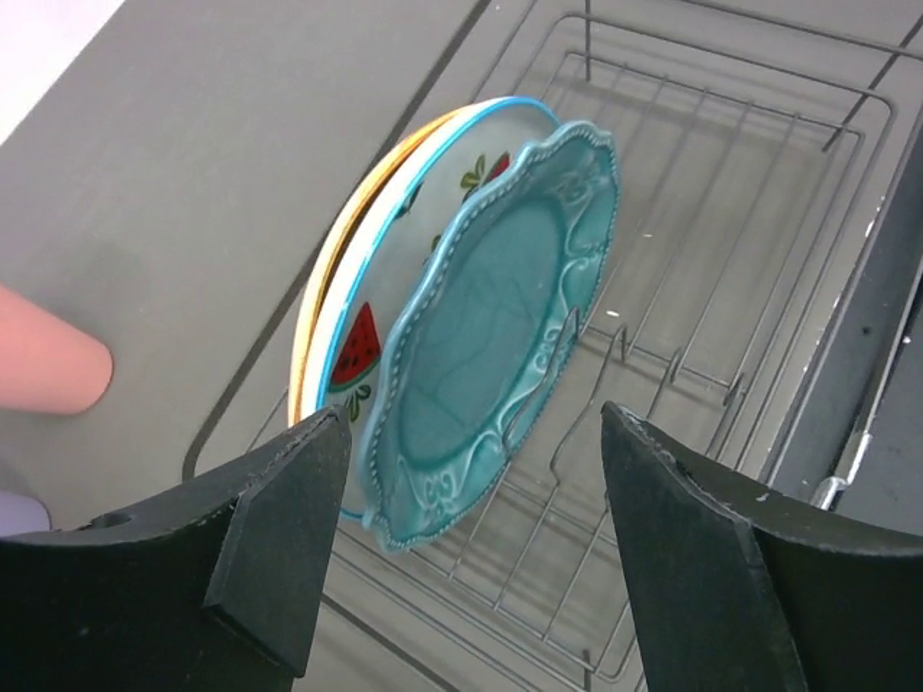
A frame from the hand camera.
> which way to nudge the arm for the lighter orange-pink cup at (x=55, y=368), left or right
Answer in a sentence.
Compared with the jaws, the lighter orange-pink cup at (x=55, y=368) is off to the left.
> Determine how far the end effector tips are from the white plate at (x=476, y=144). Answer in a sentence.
The white plate at (x=476, y=144) sits 107 mm from the gripper's fingertips.
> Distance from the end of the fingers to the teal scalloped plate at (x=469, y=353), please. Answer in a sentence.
The distance from the fingertips to the teal scalloped plate at (x=469, y=353) is 124 mm.
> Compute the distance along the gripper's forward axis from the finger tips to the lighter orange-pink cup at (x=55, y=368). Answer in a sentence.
The fingertips would come level with the lighter orange-pink cup at (x=55, y=368) after a forward move of 145 mm.
